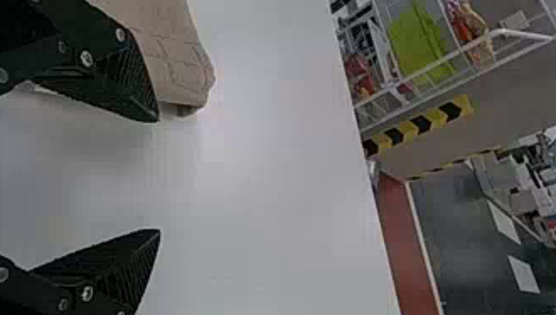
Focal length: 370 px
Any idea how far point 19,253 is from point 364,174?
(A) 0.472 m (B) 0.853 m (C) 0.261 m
A
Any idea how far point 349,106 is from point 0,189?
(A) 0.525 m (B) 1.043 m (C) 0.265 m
A
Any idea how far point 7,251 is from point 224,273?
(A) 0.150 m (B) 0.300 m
A
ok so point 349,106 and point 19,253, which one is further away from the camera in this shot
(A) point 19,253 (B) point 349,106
B
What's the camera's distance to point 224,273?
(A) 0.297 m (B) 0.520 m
A
